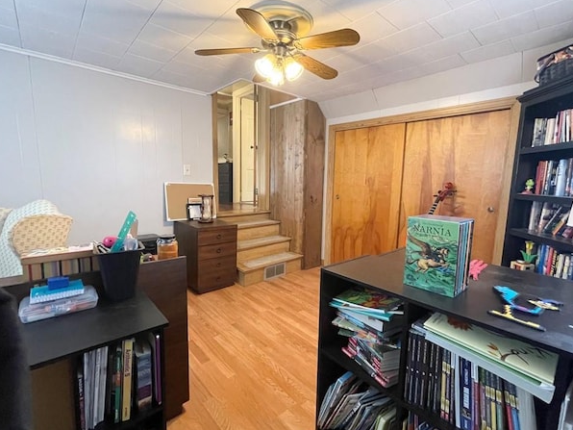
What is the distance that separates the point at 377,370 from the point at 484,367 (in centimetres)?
37

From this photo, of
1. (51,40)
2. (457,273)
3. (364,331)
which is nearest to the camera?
(457,273)

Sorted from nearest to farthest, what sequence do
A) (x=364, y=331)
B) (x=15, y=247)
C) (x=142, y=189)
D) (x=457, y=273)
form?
(x=457, y=273), (x=364, y=331), (x=15, y=247), (x=142, y=189)

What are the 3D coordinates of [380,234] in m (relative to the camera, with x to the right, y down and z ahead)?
(1.11, 0.22, 3.13)

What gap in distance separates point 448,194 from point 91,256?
277 cm

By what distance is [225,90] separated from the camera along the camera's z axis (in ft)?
15.3

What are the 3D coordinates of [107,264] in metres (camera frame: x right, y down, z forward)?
(-0.67, 0.18, 1.03)

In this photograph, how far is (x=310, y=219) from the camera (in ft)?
11.9

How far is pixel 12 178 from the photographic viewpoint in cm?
233

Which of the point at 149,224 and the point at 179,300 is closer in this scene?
the point at 179,300

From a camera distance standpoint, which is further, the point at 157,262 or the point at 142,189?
the point at 142,189

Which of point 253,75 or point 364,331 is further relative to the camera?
point 253,75

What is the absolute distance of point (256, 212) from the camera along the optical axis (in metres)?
3.87

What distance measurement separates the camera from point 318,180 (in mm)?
3655

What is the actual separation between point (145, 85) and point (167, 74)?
36 centimetres

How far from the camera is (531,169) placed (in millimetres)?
1964

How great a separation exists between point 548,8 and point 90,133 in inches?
140

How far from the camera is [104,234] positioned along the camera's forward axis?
2801 millimetres

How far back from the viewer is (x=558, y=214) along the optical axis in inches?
69.8

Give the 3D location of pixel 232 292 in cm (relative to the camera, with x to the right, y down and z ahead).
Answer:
(-57, 82, 289)

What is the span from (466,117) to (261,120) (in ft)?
8.87

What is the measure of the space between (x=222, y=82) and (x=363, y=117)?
1.65 metres

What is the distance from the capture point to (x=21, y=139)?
7.64ft
